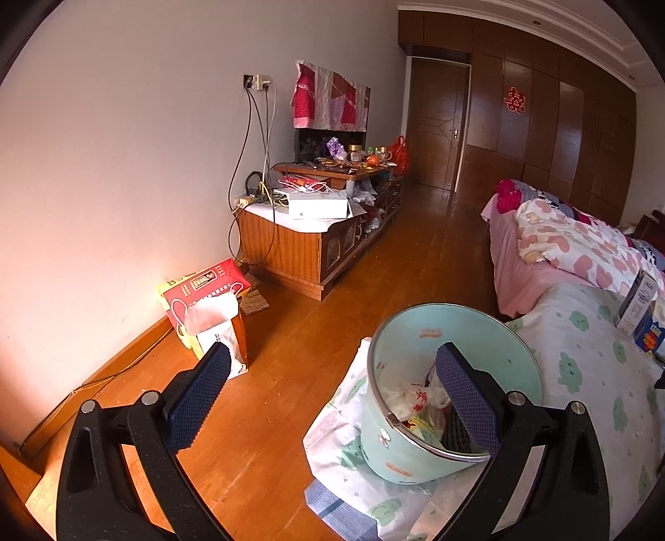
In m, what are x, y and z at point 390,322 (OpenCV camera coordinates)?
(0.067, 0.056, 0.290)

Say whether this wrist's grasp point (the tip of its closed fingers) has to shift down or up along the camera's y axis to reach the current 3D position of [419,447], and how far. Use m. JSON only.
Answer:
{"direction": "down", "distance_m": 0.105}

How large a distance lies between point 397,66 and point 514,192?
97.53 inches

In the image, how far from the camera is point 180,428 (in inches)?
2.42

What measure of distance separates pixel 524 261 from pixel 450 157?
10.028ft

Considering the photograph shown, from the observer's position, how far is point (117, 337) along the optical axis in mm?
735

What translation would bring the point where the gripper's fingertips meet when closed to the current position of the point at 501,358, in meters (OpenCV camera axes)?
(0.235, 0.083, 0.156)

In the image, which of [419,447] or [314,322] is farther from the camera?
[314,322]

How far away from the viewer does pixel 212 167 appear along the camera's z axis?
964 mm

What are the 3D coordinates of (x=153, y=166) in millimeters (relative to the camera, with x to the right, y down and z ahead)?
(-659, -396, 714)

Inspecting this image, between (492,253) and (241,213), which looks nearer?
(241,213)

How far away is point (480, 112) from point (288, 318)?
3.25m

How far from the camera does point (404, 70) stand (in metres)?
2.83

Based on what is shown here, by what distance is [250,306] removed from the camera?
45.64 inches

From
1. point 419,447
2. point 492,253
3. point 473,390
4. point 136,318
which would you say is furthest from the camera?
point 492,253

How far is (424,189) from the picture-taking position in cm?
348.7

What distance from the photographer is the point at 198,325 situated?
0.75 meters

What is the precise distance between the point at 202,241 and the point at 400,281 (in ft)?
3.48

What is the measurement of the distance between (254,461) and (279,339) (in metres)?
0.52

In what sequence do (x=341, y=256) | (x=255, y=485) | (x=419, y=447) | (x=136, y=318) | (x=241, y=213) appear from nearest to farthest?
1. (x=419, y=447)
2. (x=255, y=485)
3. (x=136, y=318)
4. (x=241, y=213)
5. (x=341, y=256)

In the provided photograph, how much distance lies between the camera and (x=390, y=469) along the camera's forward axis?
10.09 inches

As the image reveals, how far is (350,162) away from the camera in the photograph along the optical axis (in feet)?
4.58

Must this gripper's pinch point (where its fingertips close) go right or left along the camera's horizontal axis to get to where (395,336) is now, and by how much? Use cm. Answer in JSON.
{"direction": "right", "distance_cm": 8.0}

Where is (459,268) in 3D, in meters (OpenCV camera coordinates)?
(0.867, -0.039, 1.613)

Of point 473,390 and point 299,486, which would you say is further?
point 299,486

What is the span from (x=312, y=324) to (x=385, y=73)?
2940 millimetres

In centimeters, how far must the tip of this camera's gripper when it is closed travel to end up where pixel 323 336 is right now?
94.7
